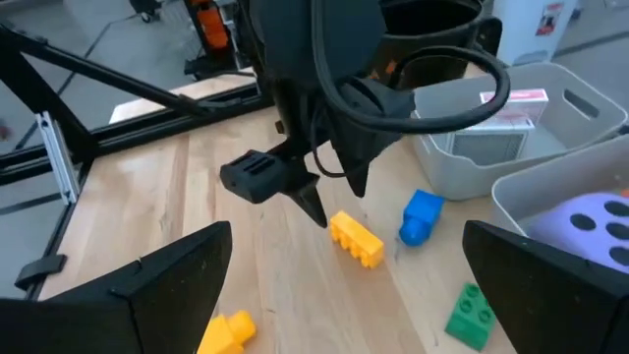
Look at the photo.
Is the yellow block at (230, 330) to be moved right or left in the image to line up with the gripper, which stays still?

right

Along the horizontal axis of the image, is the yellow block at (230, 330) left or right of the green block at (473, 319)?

left

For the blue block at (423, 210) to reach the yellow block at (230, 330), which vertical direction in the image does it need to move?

down

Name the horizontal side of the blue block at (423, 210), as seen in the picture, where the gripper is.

left

